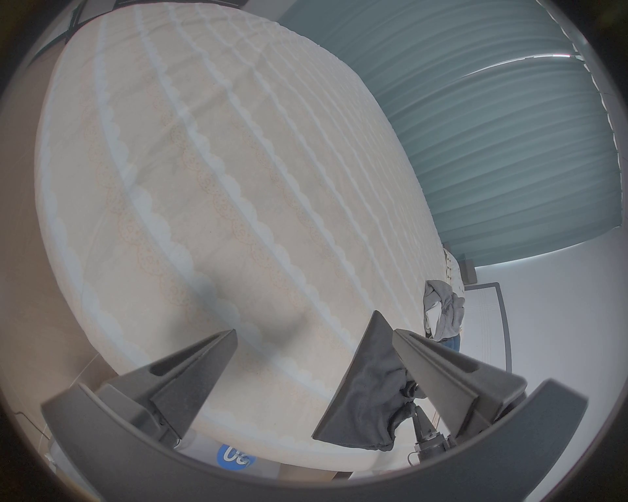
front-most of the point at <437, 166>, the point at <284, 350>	the point at <284, 350>
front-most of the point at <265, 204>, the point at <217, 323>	the point at <217, 323>
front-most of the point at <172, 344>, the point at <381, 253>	the point at <172, 344>
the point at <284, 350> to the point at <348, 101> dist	68.6 cm
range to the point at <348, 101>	44.8 cm
